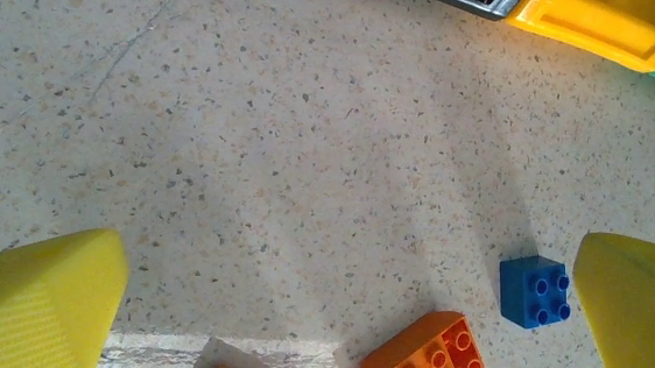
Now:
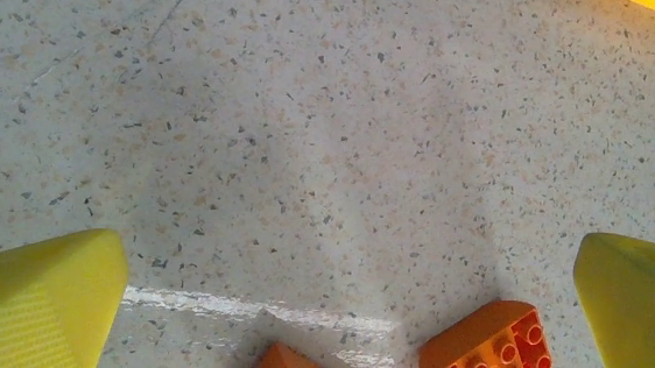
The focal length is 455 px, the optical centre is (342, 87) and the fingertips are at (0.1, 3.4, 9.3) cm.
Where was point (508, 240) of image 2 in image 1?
[439, 255]
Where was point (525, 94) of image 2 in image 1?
[444, 121]
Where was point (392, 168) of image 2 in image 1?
[322, 196]
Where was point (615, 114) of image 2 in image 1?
[533, 132]
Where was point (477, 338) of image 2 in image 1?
[411, 348]
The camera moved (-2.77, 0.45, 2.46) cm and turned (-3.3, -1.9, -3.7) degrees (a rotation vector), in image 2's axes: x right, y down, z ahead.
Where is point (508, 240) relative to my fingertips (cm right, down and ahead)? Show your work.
In image 1: (439, 255)
Lens distortion: small
Corrected for the turn = (439, 255) rotated by (3.3, 1.9, 3.7) degrees = (443, 233)
Disparity in x = 443 - 508 = -65 px
Pixels from centre = 443 - 342 = 101 px
Depth = (focal length * move right - pixels from centre * move ahead) / disparity = (455 * (-2.77) - 101 * 2.46) / (-65) = (-1260.35 - 248.46) / (-65) = -1508.81 / (-65) = 23.2 cm
Right of the camera = (x - centre x) * depth / focal length = (508 - 342) * 23.2 / 455 = 8.5 cm
Down from the camera = (y - centre y) * depth / focal length = (240 - 87) * 23.2 / 455 = 7.8 cm
From the fingertips = (right, down, depth) - fingertips = (8.5, 7.8, 23.2) - (0.1, 3.4, 9.3) = (8.4, 4.4, 13.9) cm
If I closed now, would that point be between the fingertips? no
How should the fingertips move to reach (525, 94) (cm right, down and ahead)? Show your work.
In image 1: (444, 121)
Lens distortion: small
Corrected for the turn = (444, 121) rotated by (3.3, 1.9, 3.7) degrees = (458, 102)
Disparity in x = 458 - 525 = -67 px
Pixels from centre = 458 - 342 = 116 px
Depth = (focal length * move right - pixels from centre * move ahead) / disparity = (455 * (-2.77) - 116 * 2.46) / (-67) = (-1260.35 - 285.36) / (-67) = -1545.71 / (-67) = 23.1 cm
Right of the camera = (x - centre x) * depth / focal length = (525 - 342) * 23.1 / 455 = 9.3 cm
Down from the camera = (y - centre y) * depth / focal length = (94 - 87) * 23.1 / 455 = 0.4 cm
From the fingertips = (right, down, depth) - fingertips = (9.3, 0.4, 23.1) - (0.1, 3.4, 9.3) = (9.2, -3.0, 13.8) cm
If I closed now, would that point be between the fingertips? no
